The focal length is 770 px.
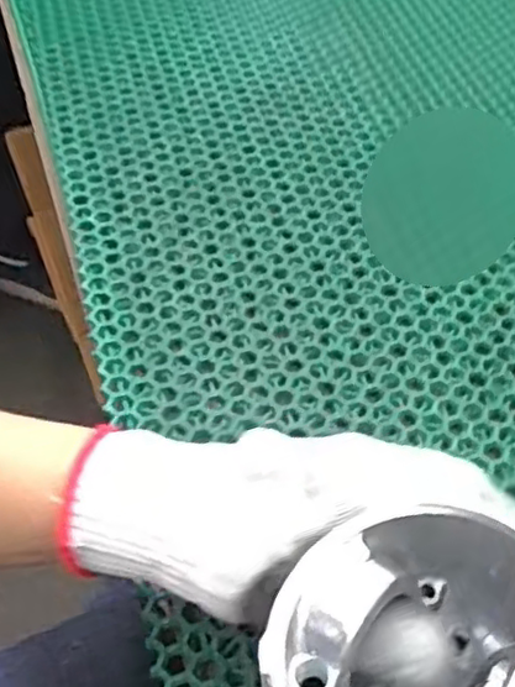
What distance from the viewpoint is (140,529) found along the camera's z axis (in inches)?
9.70

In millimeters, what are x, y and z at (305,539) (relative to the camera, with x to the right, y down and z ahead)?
(15, 61, 229)

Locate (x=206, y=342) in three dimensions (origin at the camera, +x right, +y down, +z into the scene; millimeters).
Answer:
(-23, 4, 398)

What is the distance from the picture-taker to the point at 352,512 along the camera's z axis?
0.763ft

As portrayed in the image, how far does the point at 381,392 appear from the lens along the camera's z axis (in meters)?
0.371

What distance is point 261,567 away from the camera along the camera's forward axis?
22.9 cm

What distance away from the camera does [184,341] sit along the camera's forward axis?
0.401 m

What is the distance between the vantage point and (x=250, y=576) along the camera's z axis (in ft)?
0.756

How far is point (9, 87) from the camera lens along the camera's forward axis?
1053mm

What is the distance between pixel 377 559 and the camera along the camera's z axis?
0.223 meters

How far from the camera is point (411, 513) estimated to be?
0.228 m
